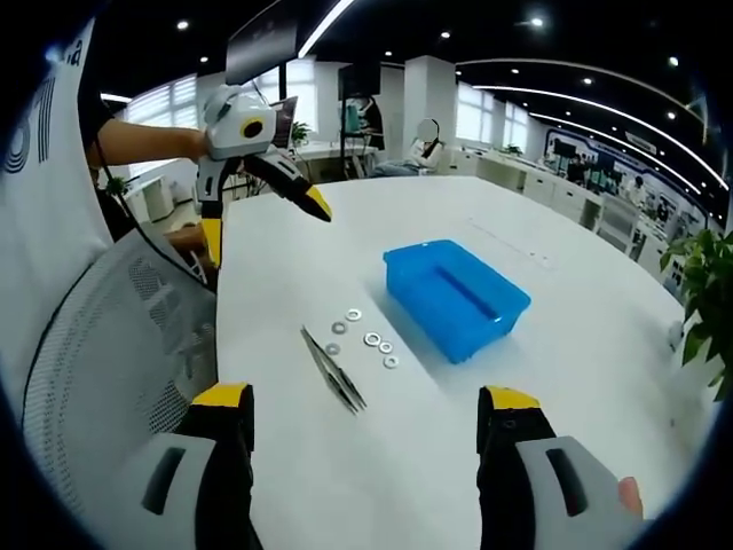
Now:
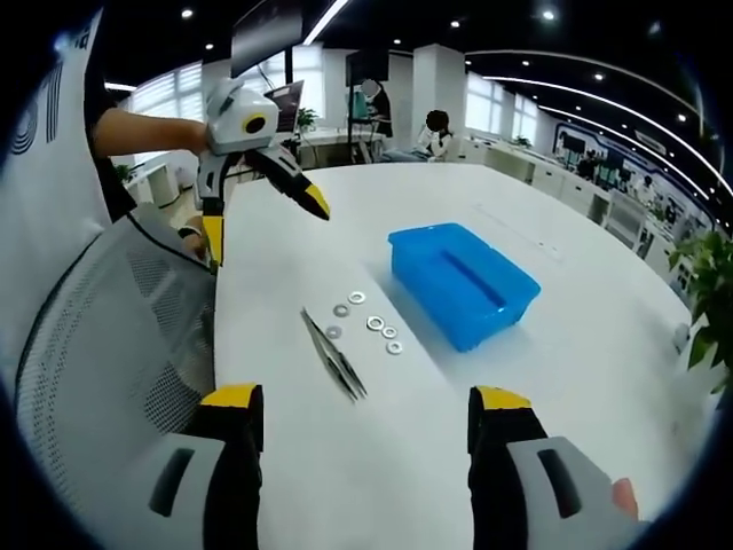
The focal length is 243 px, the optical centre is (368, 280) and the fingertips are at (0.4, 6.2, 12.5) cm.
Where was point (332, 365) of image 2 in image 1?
[333, 380]
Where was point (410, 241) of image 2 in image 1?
[405, 258]
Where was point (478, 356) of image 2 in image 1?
[472, 367]
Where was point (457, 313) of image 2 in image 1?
[451, 327]
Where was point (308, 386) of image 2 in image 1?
[310, 401]
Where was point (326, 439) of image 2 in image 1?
[329, 450]
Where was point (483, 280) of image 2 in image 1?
[476, 294]
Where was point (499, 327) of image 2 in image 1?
[492, 338]
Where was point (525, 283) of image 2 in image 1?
[515, 296]
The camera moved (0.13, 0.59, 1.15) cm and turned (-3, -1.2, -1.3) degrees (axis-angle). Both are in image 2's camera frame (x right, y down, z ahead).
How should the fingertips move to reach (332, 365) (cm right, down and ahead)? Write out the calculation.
Same point in image 1: (333, 380)
Lens distortion: small
Without the rotation = (333, 380) rotated by (3, 1.2, 1.3) degrees = (337, 364)
Shift in x = 337 - 332 = 5 px, too small to triangulate
Estimated depth ~ 21.4 cm
Right of the camera ~ -3.3 cm
Down from the camera ~ 7.9 cm
Offset = (right, down, depth) - fingertips = (-3.3, 7.9, 21.4) - (0.4, 6.2, 12.5) = (-3.7, 1.7, 8.9) cm
Between the fingers? no
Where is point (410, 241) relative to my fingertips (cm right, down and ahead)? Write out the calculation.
Same point in image 1: (405, 258)
Lens distortion: small
Without the rotation = (405, 258) rotated by (3, 1.2, 1.3) degrees = (411, 246)
Shift in y = 246 - 241 = 5 px, too small to triangulate
Estimated depth ~ 32.0 cm
Right of the camera ~ 5.7 cm
Down from the camera ~ -5.3 cm
Offset = (right, down, depth) - fingertips = (5.7, -5.3, 32.0) - (0.4, 6.2, 12.5) = (5.3, -11.5, 19.5) cm
Between the fingers? no
